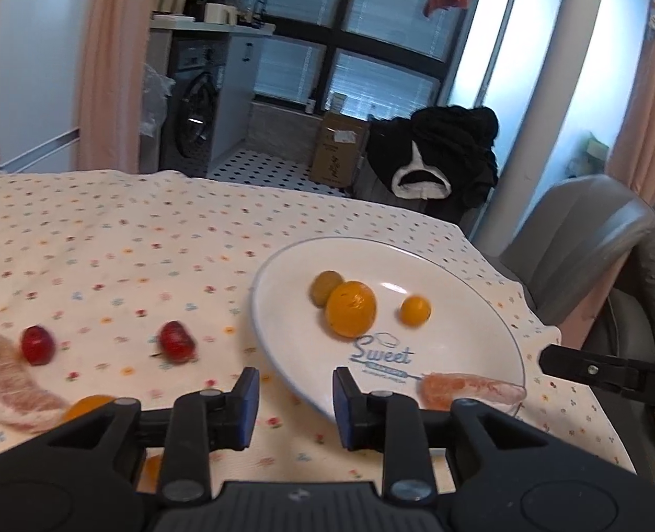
(1) Depth reading at point (91, 136)?
(a) 1.65 meters (b) 0.97 meters
Solution: b
(2) Need depth of point (402, 52) from the camera.
(a) 5.59 meters (b) 2.37 meters (c) 3.64 meters
Solution: b
(3) What is the direct line distance between point (214, 175) and point (518, 231)?
(a) 1.17 meters (b) 3.61 meters (c) 2.48 meters (d) 1.71 meters
Solution: d
(4) Quick one: depth of point (257, 472)?
(a) 0.18 meters (b) 0.09 meters
Solution: a
(5) Which lies at a shorter distance from the camera: point (502, 227) or point (214, 175)?
(a) point (502, 227) (b) point (214, 175)
Solution: a
(6) Report the depth value at point (448, 81).
(a) 1.38 meters (b) 2.38 meters (c) 4.11 meters
Solution: b
(7) So how far away from us is point (518, 231) in this picture?
(a) 2.08 meters (b) 0.73 meters (c) 3.51 meters (d) 1.23 meters
Solution: d
